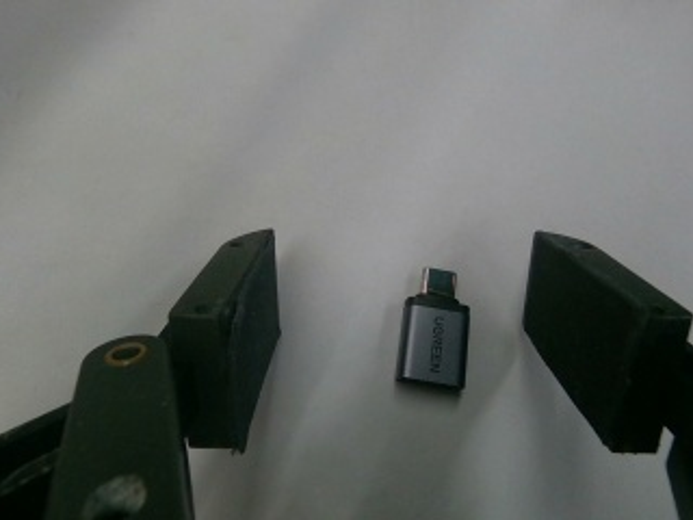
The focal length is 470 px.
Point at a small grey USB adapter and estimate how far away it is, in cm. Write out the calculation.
Position in the image: (436, 315)
Opposite edges: (430, 384), (441, 272)
Size in pixels = √((441 - 430)² + (384 - 272)²) = 113 px
Actual size ≈ 2.6 cm
Distance = focal length · actual size / size in pixels = 470 · 2.6 / 113 = 10.8 cm
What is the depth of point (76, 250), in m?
0.11
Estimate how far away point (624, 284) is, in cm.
7.0
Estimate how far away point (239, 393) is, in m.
0.07
